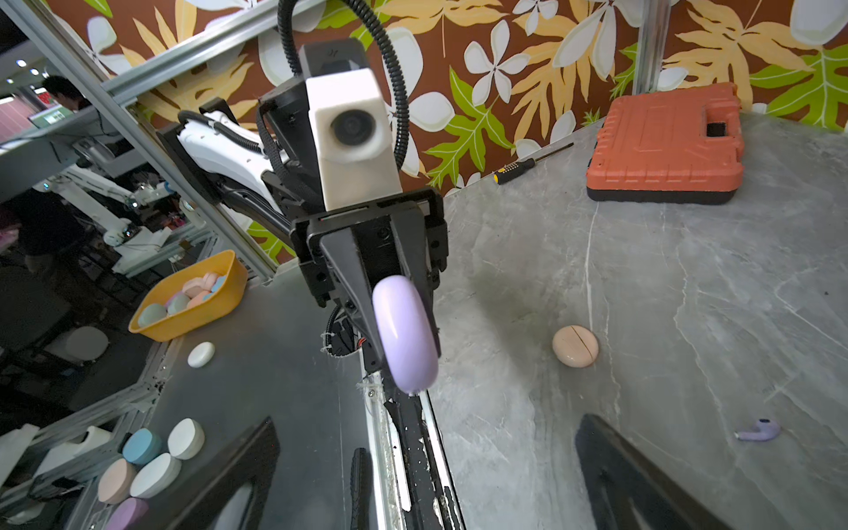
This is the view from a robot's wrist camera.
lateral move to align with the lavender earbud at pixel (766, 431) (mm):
right: 304
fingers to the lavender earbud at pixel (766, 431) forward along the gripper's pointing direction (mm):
113
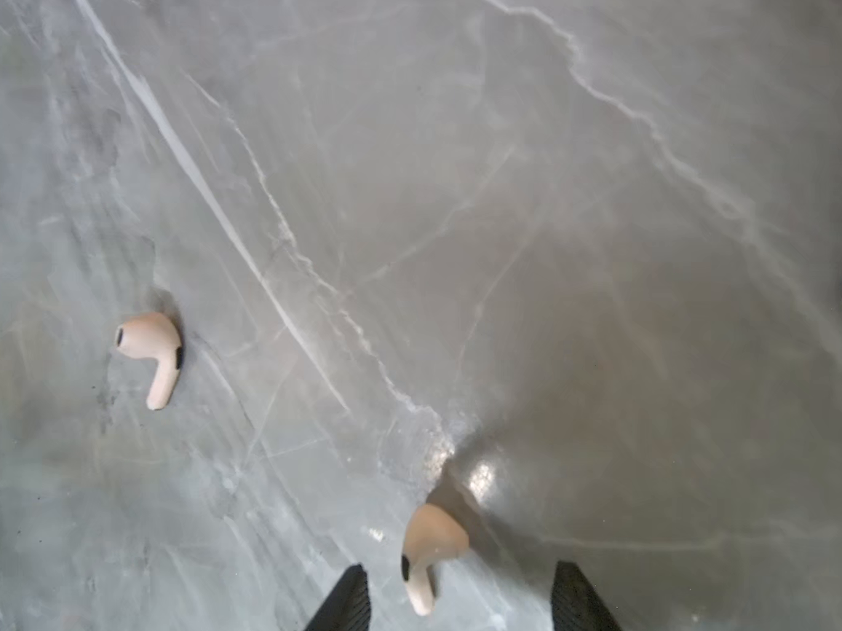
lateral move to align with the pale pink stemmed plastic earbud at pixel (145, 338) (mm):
left: 98
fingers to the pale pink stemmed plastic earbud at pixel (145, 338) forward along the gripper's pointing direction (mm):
56
